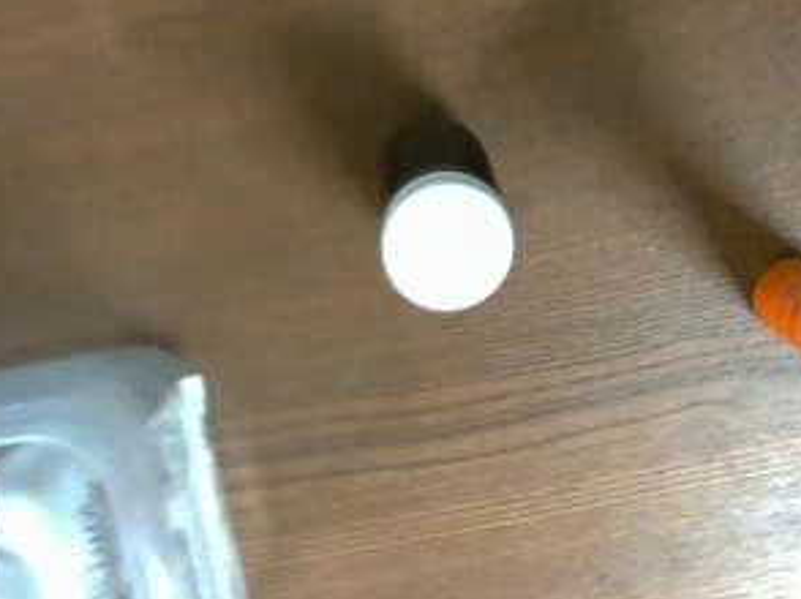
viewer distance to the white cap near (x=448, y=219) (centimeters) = 20
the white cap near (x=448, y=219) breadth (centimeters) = 3
